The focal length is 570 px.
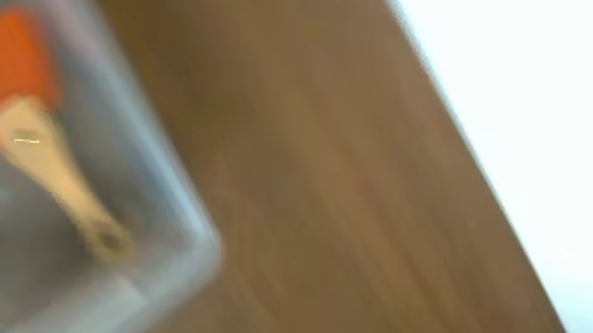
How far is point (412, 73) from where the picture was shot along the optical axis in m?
0.52

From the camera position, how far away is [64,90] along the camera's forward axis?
392 millimetres

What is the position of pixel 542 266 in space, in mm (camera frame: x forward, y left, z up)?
(566, -225, -94)

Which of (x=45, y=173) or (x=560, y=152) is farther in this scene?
(x=560, y=152)

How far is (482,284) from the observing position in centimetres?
54.4

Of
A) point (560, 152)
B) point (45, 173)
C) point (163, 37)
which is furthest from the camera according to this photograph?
point (560, 152)

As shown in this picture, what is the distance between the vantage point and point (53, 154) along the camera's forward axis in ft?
1.26

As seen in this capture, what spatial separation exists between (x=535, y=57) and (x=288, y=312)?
0.27 meters

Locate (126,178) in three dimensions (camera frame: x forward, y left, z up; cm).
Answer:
(40.8, 12.5, -0.9)

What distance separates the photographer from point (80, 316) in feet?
1.27

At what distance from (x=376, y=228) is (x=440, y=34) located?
0.557ft

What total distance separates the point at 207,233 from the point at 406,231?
180 millimetres

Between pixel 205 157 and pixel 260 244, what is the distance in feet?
0.27

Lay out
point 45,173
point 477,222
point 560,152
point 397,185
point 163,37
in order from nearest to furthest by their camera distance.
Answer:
1. point 45,173
2. point 163,37
3. point 560,152
4. point 397,185
5. point 477,222

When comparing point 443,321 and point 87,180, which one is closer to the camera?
point 87,180

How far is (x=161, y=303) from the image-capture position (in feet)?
1.36

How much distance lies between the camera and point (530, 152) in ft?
1.64

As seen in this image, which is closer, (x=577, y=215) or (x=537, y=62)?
(x=537, y=62)

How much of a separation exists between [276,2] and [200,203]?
176 mm

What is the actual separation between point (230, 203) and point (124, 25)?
15.7 centimetres

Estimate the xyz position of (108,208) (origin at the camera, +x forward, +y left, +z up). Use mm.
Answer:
(400, 136, -31)

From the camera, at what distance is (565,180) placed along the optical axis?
1.601ft

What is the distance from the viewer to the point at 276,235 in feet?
1.50
